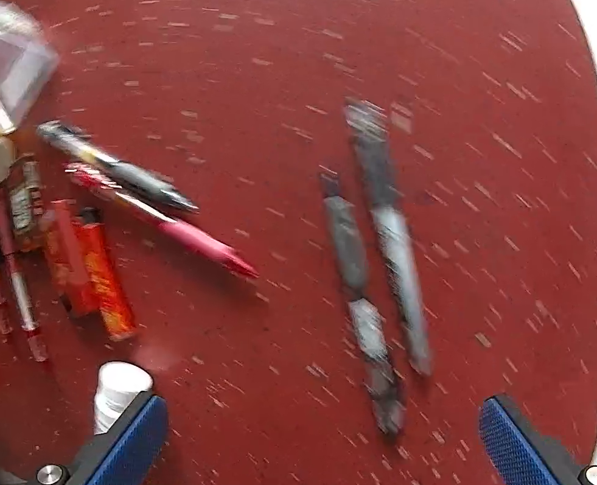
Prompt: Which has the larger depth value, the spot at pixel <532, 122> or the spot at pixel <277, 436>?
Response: spot at pixel <277, 436>

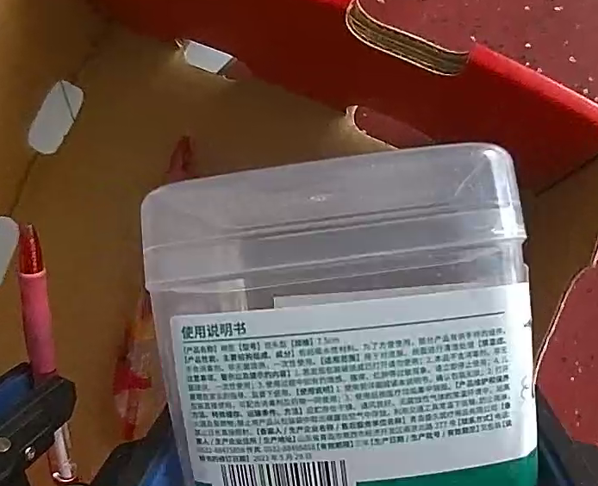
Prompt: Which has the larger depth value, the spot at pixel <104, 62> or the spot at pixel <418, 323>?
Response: spot at pixel <104, 62>

